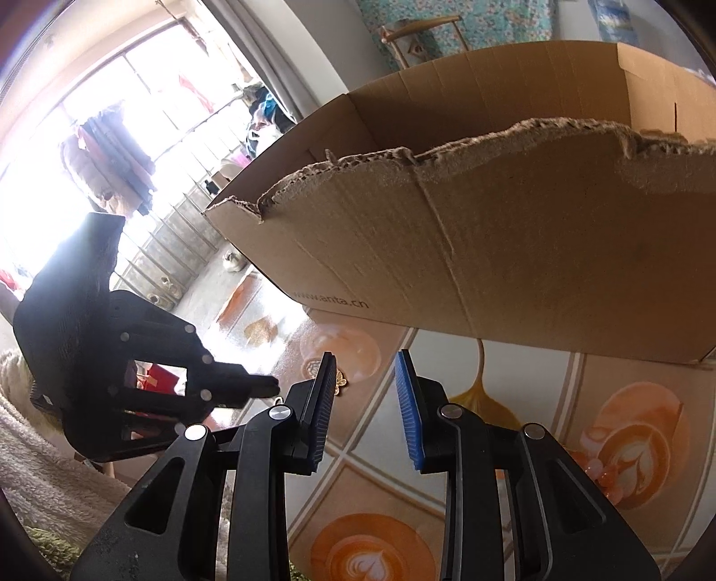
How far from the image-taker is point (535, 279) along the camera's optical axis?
0.092 metres

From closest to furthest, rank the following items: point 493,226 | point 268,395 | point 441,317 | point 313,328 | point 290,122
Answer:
point 493,226 < point 441,317 < point 268,395 < point 313,328 < point 290,122

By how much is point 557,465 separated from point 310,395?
90 mm

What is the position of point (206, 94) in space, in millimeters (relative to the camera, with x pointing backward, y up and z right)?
(-1599, 1714, -1380)

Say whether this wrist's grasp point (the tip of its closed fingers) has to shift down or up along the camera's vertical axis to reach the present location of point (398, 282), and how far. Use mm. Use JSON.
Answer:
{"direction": "up", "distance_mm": 42}

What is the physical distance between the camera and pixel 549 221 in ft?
0.226

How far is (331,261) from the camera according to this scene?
15.4cm

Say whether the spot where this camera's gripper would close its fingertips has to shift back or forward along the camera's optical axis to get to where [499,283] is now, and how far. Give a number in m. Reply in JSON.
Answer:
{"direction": "back", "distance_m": 0.024}

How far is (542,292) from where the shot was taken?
3.78 inches

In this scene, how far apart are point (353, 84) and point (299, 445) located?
170.2cm

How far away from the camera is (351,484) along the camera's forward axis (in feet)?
0.438

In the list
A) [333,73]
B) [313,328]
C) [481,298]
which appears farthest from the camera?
[333,73]

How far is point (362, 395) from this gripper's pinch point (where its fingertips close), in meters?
0.051

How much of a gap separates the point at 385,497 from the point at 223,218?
200 mm

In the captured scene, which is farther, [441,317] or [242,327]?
[242,327]

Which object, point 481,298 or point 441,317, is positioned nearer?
point 481,298

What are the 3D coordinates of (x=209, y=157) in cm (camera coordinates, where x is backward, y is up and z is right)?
(-183.5, 113.4, -132.8)

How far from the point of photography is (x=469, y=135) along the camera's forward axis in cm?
23.7

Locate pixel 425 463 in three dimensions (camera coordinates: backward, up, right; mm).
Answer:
(-67, -49, 17)

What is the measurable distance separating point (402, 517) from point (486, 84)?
1.099 ft

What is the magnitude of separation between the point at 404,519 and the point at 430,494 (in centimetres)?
2.0

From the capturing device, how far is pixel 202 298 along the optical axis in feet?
5.449

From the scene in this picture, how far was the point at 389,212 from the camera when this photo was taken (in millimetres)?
100

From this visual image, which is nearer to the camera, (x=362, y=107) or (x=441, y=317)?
(x=441, y=317)

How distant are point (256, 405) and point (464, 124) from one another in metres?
0.333

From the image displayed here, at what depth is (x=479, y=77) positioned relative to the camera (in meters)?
0.180

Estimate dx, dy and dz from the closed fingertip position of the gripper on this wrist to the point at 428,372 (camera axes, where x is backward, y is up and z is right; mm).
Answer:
(-28, -11, 36)
